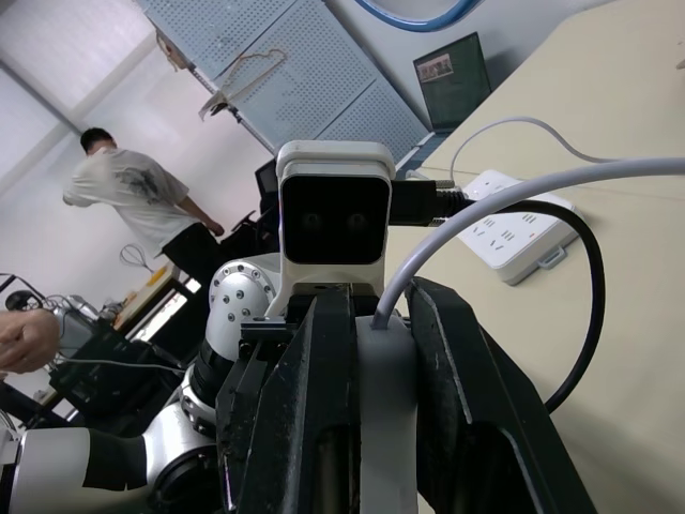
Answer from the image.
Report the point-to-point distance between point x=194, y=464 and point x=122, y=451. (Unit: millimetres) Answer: 57 millimetres.
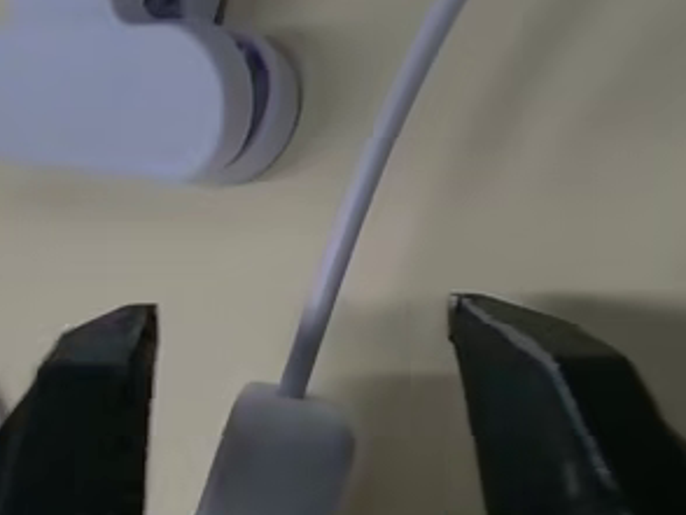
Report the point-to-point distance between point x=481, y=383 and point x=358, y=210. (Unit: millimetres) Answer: 37 millimetres.
